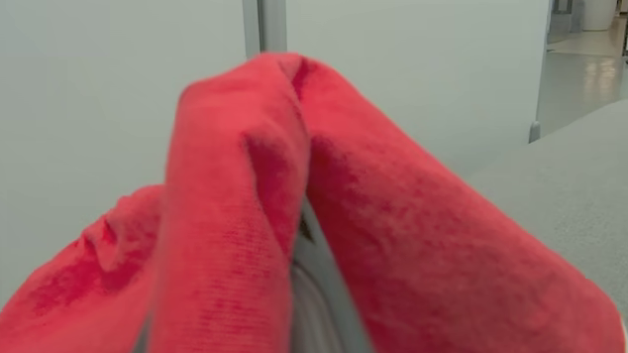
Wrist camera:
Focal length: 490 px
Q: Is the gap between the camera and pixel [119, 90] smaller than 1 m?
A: Yes.
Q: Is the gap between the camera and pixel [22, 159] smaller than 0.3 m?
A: No.
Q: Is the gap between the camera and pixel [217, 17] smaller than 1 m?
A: Yes.
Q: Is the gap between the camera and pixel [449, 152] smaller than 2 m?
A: Yes.
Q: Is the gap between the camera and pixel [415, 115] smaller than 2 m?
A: Yes.
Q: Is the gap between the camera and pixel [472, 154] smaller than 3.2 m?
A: Yes.
